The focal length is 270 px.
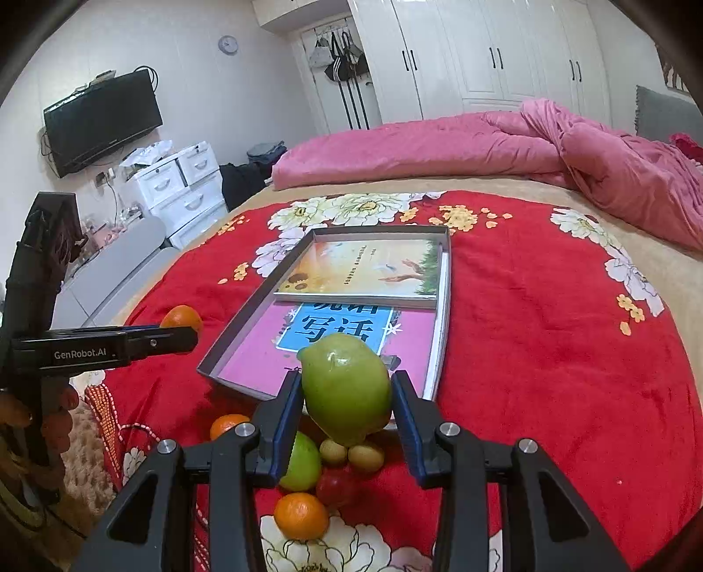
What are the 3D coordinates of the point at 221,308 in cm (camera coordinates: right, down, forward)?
(-19.3, 0.1, 37.5)

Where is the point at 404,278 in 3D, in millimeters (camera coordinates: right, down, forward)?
(66, -34, 314)

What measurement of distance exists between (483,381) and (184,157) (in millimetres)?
1658

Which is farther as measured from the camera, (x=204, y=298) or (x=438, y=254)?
(x=204, y=298)

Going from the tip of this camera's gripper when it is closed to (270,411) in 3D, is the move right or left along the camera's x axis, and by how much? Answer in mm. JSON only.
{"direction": "left", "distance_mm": 28}

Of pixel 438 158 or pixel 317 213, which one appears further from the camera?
pixel 438 158

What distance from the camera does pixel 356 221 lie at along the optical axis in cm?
47.2

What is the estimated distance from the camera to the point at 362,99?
2.49 meters

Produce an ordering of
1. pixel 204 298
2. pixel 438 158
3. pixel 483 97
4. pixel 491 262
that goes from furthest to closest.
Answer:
1. pixel 483 97
2. pixel 438 158
3. pixel 204 298
4. pixel 491 262

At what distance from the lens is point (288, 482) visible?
0.16 metres

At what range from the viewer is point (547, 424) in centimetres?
15.1

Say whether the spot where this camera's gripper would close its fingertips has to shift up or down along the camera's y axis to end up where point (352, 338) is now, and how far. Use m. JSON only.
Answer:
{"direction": "up", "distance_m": 0.022}

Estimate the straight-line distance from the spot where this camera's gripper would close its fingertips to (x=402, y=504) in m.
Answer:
0.10

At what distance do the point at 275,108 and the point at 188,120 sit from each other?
113.5cm

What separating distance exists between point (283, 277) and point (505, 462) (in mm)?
349

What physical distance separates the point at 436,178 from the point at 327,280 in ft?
1.61

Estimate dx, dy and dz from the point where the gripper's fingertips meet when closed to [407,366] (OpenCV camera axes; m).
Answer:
(0.051, 0.016, 0.104)

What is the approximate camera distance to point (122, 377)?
11.18 inches

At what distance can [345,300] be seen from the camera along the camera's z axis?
312 mm

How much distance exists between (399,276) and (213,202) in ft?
4.96

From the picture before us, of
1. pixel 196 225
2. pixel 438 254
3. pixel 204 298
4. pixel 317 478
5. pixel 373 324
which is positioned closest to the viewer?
pixel 317 478

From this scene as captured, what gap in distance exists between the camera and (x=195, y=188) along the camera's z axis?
1.26 m

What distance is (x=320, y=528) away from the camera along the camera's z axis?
13.6cm

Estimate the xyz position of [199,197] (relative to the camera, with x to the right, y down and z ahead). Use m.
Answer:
(-0.869, -0.640, 1.297)

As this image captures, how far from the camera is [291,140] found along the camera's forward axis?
2.50 metres

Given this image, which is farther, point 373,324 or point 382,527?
point 373,324

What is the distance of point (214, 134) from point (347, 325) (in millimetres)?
2222
